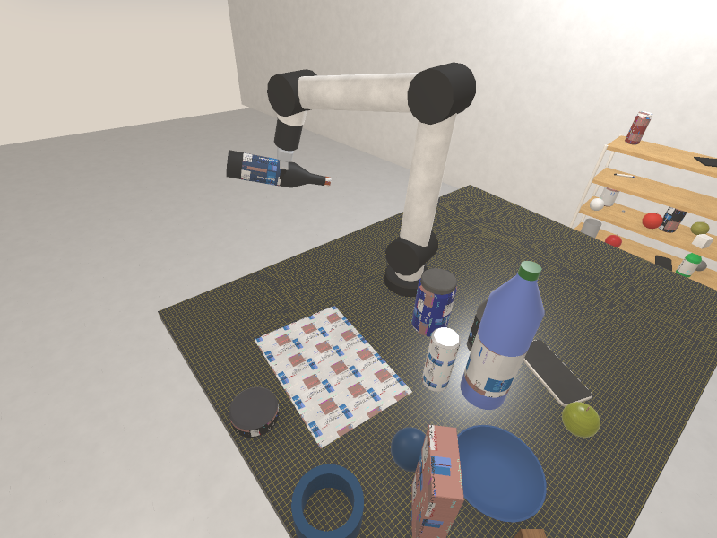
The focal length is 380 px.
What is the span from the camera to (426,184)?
811 mm

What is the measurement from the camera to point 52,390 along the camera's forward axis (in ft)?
4.723

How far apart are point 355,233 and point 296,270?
261mm

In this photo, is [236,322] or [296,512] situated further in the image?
[236,322]

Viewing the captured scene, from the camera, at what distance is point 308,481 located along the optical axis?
0.564 meters

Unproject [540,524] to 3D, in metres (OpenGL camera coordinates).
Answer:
(0.277, -0.388, -0.574)

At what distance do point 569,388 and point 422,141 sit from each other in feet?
1.906

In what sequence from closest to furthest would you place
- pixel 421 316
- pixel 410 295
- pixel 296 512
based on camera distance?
pixel 296 512
pixel 421 316
pixel 410 295

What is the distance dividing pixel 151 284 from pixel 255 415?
157.7cm

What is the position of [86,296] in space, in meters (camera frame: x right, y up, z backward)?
(-1.338, -0.134, -1.860)

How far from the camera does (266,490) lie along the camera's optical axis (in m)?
0.596

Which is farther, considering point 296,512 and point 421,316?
point 421,316

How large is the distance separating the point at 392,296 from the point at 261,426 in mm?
462

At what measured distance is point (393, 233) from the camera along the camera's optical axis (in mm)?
1225

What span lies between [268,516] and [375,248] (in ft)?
2.837

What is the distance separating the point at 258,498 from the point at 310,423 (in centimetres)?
68.2

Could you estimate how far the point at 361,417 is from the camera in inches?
27.68

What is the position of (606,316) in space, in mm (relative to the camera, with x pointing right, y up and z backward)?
(622, -120, -950)

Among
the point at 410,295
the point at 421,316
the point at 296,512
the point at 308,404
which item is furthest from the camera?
the point at 410,295

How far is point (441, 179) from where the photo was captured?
0.819 metres

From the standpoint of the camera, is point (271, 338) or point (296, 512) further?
point (271, 338)

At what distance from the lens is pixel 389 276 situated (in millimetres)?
988

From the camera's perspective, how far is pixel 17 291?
186.6 cm
